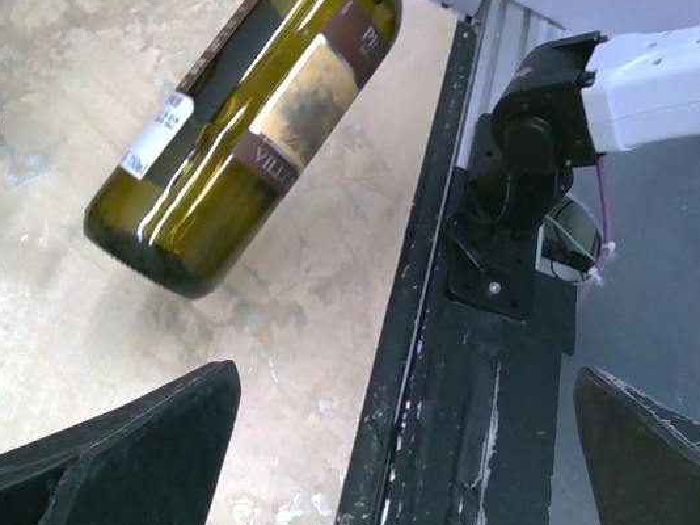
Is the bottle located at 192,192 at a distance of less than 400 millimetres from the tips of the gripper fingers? Yes
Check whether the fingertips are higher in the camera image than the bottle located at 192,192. No.
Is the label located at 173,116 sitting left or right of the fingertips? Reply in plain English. Relative to the gripper, the label located at 173,116 is on the left.
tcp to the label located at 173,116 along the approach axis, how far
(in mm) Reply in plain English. The label located at 173,116 lies ahead of the gripper tips, along the gripper axis, by 155 millimetres.
